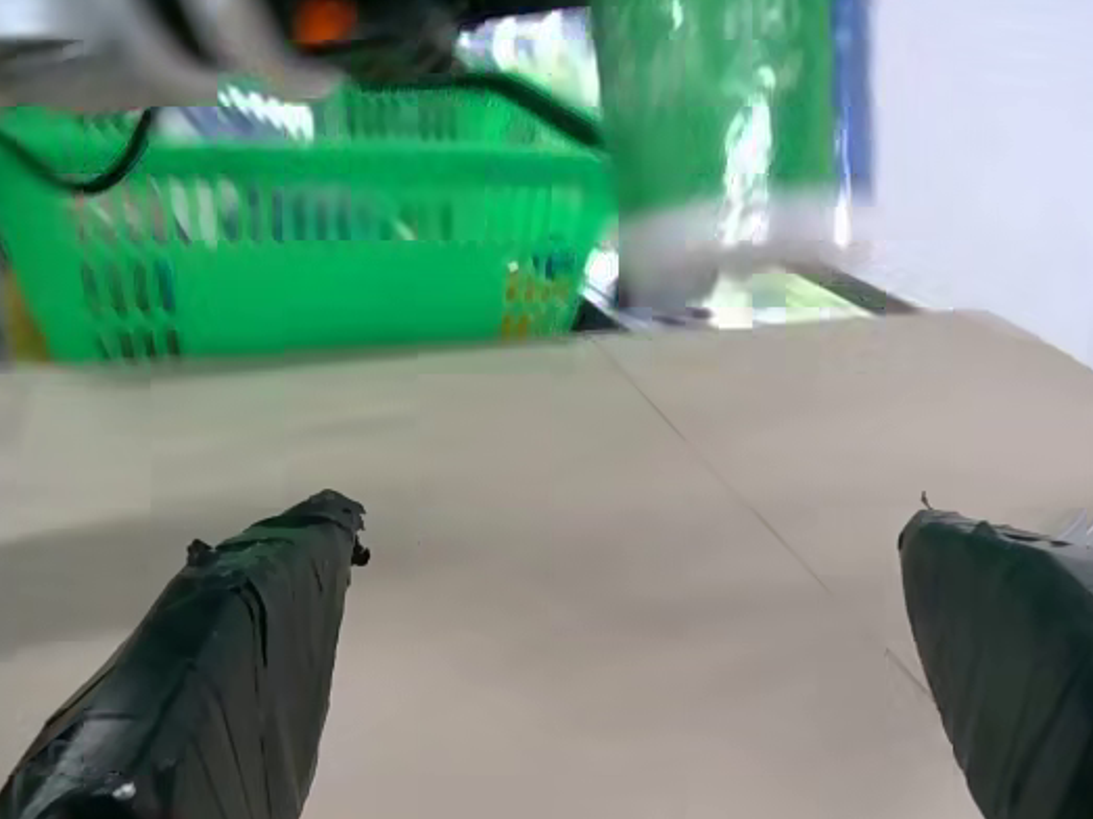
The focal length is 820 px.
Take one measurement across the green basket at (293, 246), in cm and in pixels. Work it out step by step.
Real size: about 35.5 cm
Endpoints: (5, 248), (594, 245)
Apparent size = sqrt((594 - 5)^2 + (248 - 245)^2) = 589 px
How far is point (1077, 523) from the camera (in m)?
0.43
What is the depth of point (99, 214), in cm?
43.9
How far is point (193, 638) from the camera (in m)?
0.07
